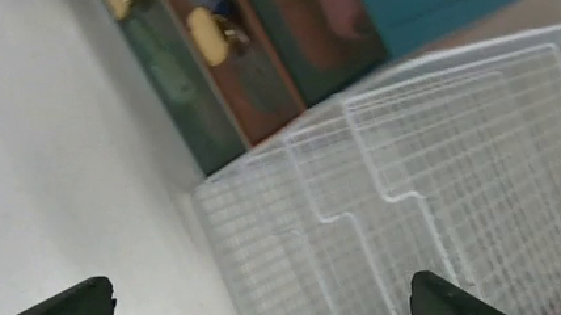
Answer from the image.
breadth of the gold knob at (216,36):
1.2 inches
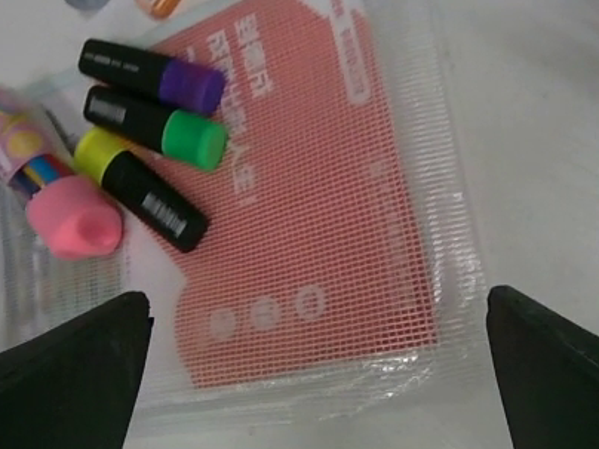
breadth of the green highlighter at (192,140):
1.0 inches
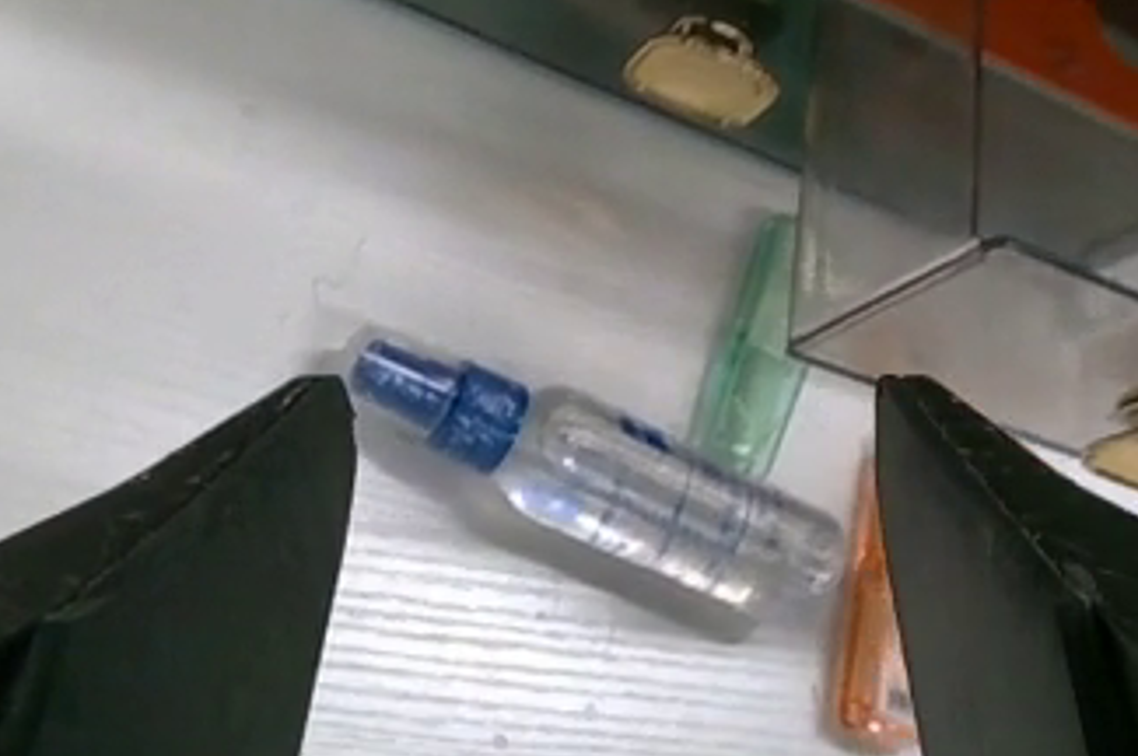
breadth of the blue cap:
0.8 inches
